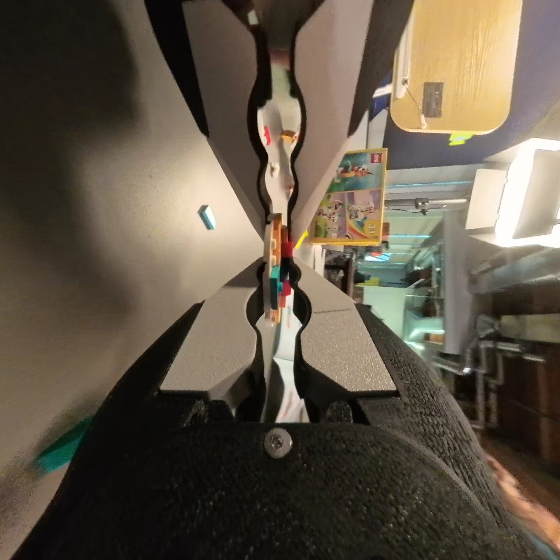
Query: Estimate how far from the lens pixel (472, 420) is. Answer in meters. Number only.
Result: 3.922
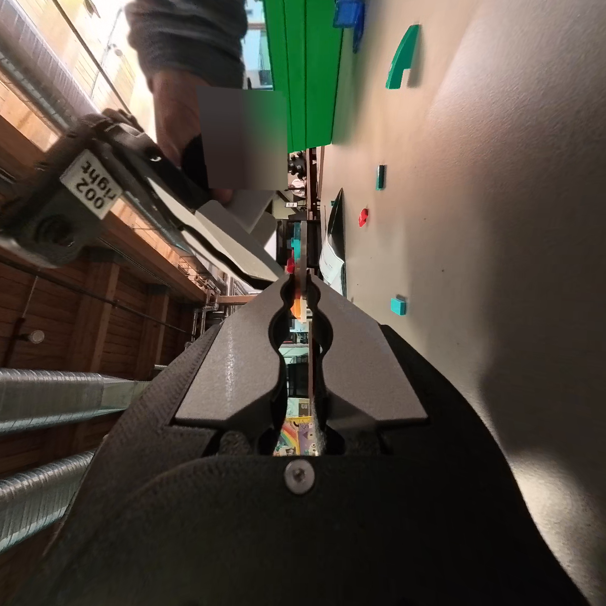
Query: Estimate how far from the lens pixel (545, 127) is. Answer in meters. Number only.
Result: 0.061
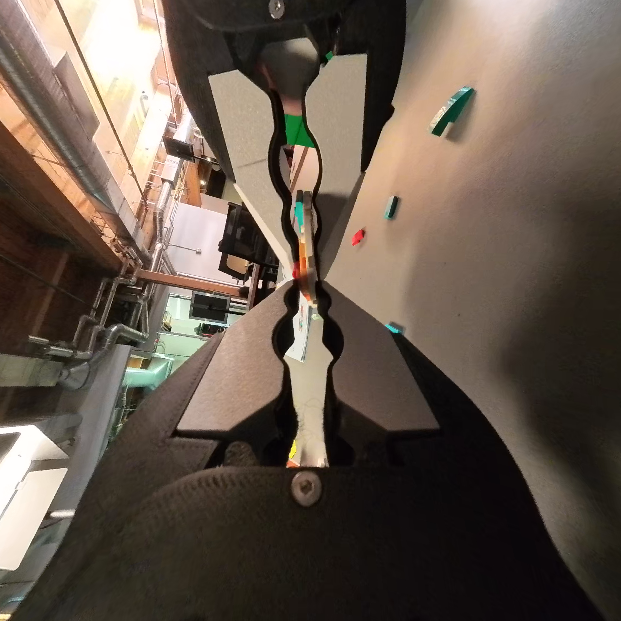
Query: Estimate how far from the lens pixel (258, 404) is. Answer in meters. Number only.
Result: 0.070
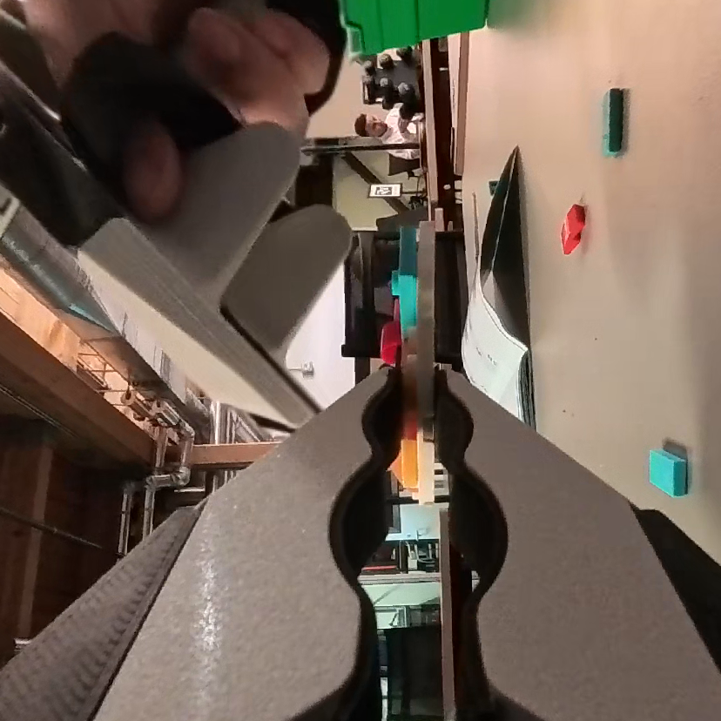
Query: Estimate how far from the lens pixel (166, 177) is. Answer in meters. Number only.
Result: 0.185
